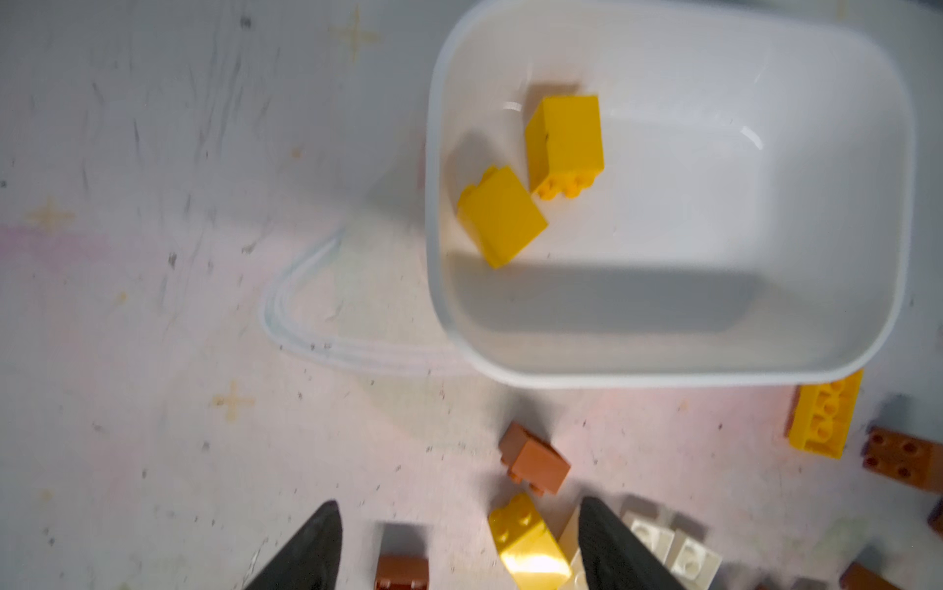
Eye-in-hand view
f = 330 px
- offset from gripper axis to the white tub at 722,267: right 18 centimeters / up 2 centimeters
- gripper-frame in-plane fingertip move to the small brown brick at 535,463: right 5 centimeters / down 7 centimeters
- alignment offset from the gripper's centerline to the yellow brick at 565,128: right 6 centimeters / up 10 centimeters
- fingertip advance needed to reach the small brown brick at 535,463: 7 centimeters
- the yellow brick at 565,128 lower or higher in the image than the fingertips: higher
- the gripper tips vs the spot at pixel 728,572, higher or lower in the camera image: higher
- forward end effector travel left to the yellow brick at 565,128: 14 centimeters
